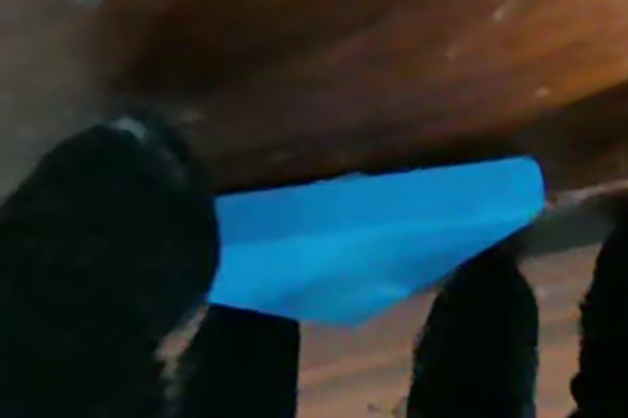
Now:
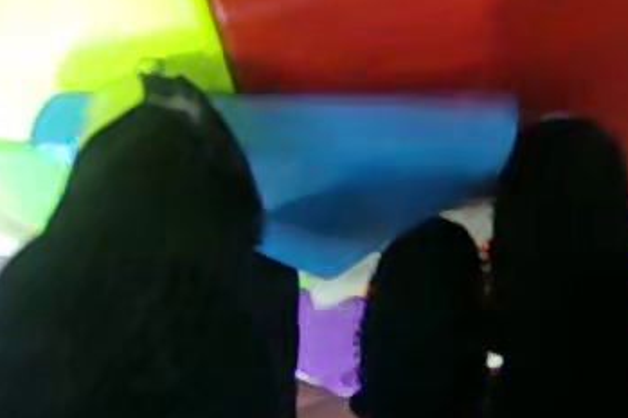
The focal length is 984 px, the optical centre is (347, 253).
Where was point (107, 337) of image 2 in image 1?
on the gripper
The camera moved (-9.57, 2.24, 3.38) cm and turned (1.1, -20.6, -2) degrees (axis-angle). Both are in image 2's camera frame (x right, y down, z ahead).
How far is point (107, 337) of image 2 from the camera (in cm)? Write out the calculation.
Same point in image 1: it moves with the camera, so can't triangulate
Depth ~ 7.8 cm
